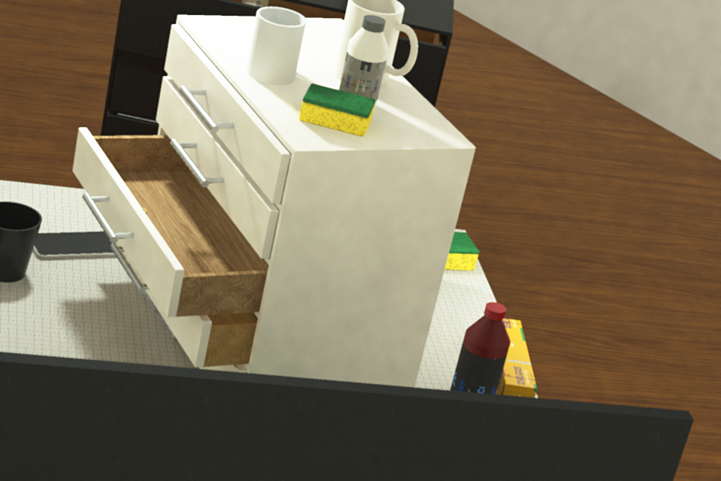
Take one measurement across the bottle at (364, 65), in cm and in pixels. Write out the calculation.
True span ≈ 10.7 cm
Opposite edges: (358, 94), (375, 15)
Span in pixels = √((375 − 358)² + (94 − 15)²) = 81 px
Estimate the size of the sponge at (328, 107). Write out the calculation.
True span ≈ 9.3 cm
Opposite edges: (303, 101), (371, 118)
Span in pixels = √((371 − 303)² + (118 − 101)²) = 70 px
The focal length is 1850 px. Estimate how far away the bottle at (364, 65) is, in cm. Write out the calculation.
Depth = focal length × true span / span in pixels = 1850 × 10.7 / 81 = 244.4 cm
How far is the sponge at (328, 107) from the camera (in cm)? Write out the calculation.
Depth = focal length × true span / span in pixels = 1850 × 9.3 / 70 = 245.8 cm
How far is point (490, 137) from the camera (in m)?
5.388
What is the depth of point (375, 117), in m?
2.492
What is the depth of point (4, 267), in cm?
272.2
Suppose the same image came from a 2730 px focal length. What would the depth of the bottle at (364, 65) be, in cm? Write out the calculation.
Depth = focal length × true span / span in pixels = 2730 × 10.7 / 81 = 360.6 cm
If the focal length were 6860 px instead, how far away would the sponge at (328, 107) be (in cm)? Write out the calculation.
Depth = focal length × true span / span in pixels = 6860 × 9.3 / 70 = 911.4 cm
